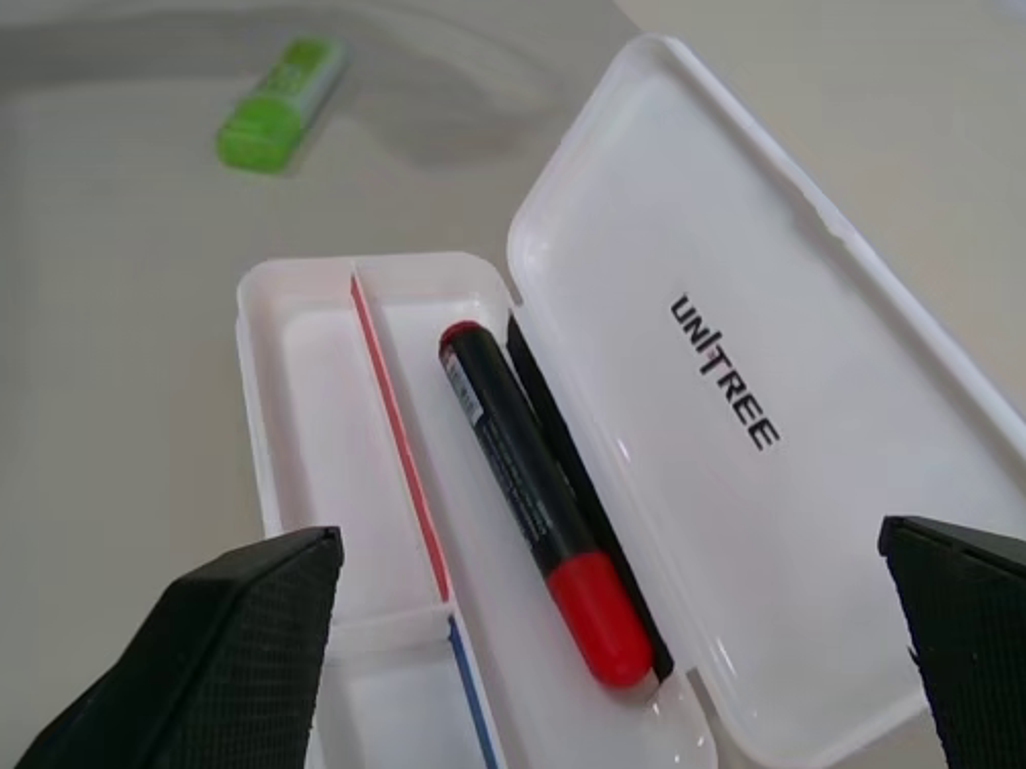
What distance is the lime-green marker near <260, 135> from the camera at? -> 12 in
Please compute the straight-line distance between the red marker near <582, 578> and the lime-green marker near <260, 135>. -> 9 in
